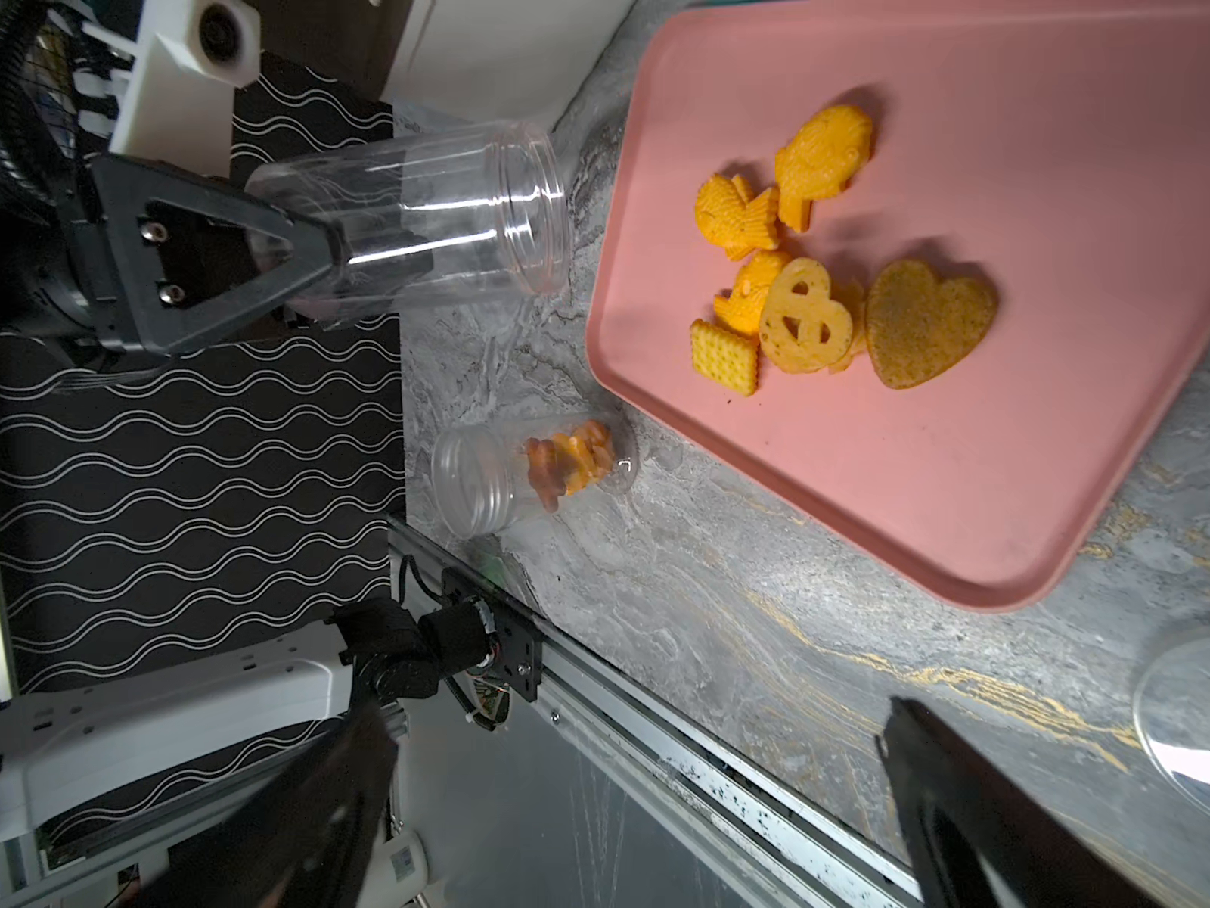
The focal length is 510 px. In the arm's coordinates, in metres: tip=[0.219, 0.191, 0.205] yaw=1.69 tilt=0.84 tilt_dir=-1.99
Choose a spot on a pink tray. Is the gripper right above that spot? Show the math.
Pink tray: at (1106, 143)
Where the gripper would land: (939, 540)
Offset right in the picture ≈ 0.050 m
Offset up in the picture ≈ 0.147 m
Picture right, in the arm's axes = (cos(yaw), sin(yaw)) = (cos(1.69), sin(1.69)) = (-0.119, 0.993)
Picture up, in the arm's axes = (-sin(yaw), cos(yaw)) = (-0.993, -0.119)
Move = offset right × picture right + offset up × picture up = 0.050 × (-0.119, 0.993) + 0.147 × (-0.993, -0.119) = (-0.152, 0.032) m
New position = tip + move = (0.219, 0.191) + (-0.152, 0.032) = (0.067, 0.223) m
Length of the move = √((-0.152)² + 0.032²) = 0.155 m
Lined up (within 0.02 m)? 0.155 ≥ 0.02, so no
